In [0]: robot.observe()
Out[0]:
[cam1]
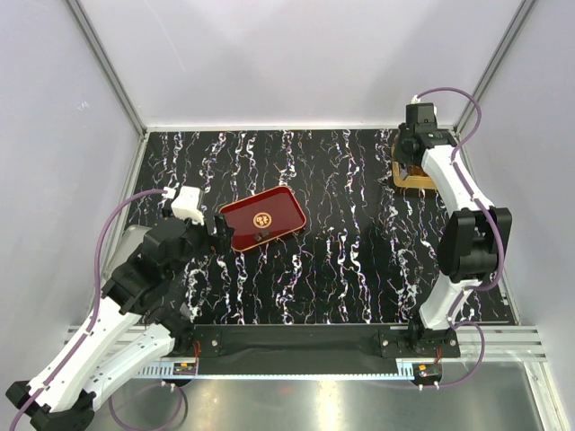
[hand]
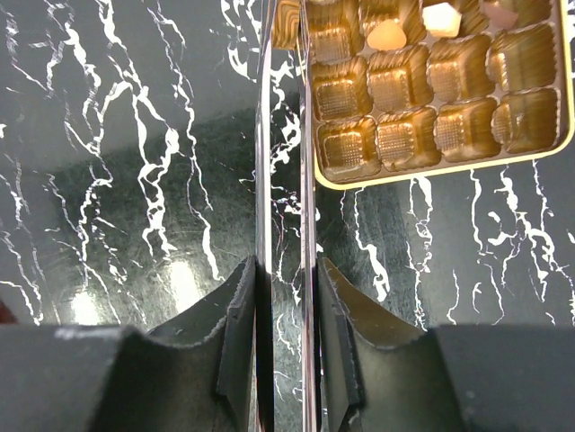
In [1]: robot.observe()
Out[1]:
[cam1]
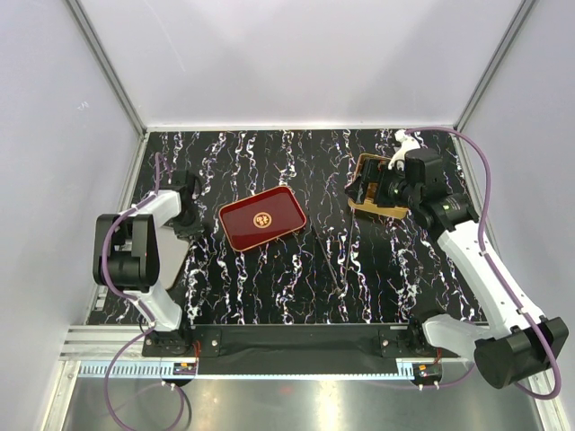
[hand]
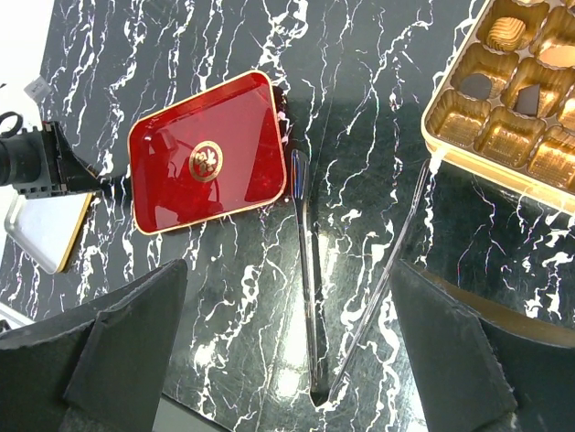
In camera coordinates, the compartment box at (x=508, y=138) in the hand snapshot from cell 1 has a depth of 320 mm.
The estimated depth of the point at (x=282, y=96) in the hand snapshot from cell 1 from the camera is 439 mm.
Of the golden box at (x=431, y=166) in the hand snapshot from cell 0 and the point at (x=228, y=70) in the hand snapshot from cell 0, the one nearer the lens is the golden box at (x=431, y=166) in the hand snapshot from cell 0.
